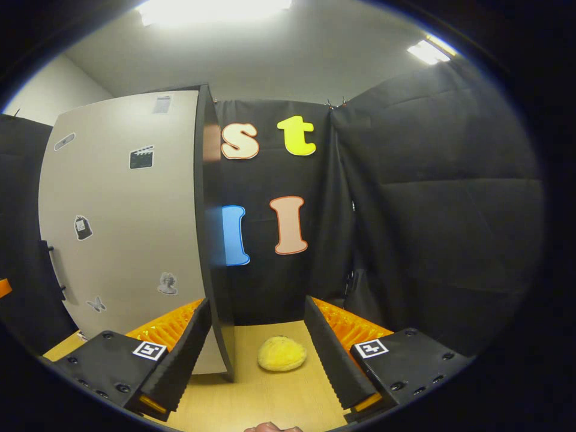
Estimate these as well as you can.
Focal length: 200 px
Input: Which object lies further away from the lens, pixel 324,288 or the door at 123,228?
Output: Pixel 324,288.
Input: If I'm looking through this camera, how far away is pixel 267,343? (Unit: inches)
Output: 21.8 in.
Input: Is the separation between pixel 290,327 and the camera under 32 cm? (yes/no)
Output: No.
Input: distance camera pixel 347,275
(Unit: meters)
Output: 0.945 m.
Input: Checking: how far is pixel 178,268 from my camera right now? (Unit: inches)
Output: 12.5 in.
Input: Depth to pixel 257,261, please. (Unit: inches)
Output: 36.0 in.
